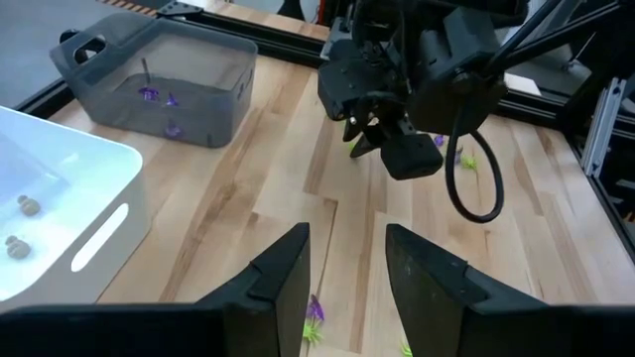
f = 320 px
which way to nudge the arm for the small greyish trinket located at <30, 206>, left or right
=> In the photo, the small greyish trinket located at <30, 206> is found to the left of the gripper.
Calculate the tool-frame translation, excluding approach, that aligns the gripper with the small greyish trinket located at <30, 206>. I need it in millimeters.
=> The in-plane displacement from the gripper axis to the small greyish trinket located at <30, 206> amounts to 275 millimeters left and 65 millimeters down.
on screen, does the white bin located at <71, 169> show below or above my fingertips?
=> The white bin located at <71, 169> appears above the fingertips in the 2D image.
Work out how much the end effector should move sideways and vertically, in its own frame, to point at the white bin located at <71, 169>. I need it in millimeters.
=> The in-plane displacement from the gripper axis to the white bin located at <71, 169> amounts to 246 millimeters left and 36 millimeters down.
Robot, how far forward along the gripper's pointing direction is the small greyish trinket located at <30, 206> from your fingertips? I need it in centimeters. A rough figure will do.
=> Moving straight along its axis, the tool tip reaches the level of the small greyish trinket located at <30, 206> after 17 centimeters.
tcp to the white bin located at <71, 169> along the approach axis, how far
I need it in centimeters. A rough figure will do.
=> Along the gripper's pointing direction, the white bin located at <71, 169> lies ahead of the fingertips by 19 centimeters.
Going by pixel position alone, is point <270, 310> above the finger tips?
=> No.
